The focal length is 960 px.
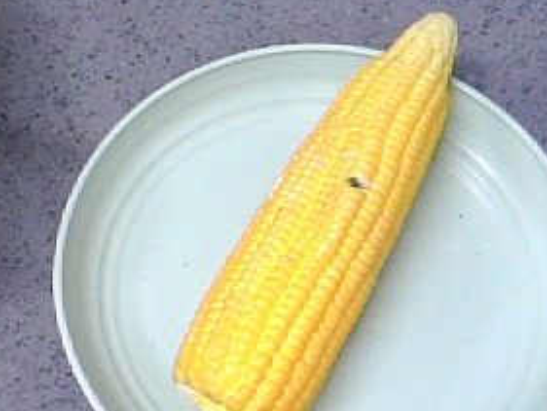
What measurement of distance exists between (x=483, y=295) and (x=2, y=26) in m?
0.243

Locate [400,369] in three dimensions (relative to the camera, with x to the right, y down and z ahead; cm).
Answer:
(4.6, 6.0, 35.9)

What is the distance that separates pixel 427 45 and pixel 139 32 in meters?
0.137

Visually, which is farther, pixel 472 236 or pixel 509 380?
pixel 472 236

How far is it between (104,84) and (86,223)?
3.31 inches

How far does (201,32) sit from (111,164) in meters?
0.094

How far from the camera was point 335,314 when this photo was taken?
0.327 meters

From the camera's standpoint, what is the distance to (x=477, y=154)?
39.2 cm

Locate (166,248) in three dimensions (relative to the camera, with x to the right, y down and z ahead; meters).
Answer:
(-0.042, 0.017, 0.380)

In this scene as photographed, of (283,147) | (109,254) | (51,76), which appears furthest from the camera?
(51,76)

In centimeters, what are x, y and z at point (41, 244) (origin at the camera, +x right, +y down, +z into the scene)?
(-9.4, 1.6, 38.8)

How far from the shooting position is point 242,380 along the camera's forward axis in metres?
0.313

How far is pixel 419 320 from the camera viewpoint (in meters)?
0.368

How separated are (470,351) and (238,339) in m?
0.094

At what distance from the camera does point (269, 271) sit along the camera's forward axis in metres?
0.327

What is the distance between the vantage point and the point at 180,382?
33.0 cm

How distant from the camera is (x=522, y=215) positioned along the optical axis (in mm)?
380

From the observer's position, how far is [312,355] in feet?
1.051

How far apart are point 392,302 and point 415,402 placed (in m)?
0.040

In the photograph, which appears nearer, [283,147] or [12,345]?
[12,345]

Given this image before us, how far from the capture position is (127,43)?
43.8 cm

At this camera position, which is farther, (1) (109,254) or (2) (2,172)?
(2) (2,172)

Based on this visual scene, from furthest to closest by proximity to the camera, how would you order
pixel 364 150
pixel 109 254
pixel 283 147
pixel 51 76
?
pixel 51 76, pixel 283 147, pixel 109 254, pixel 364 150
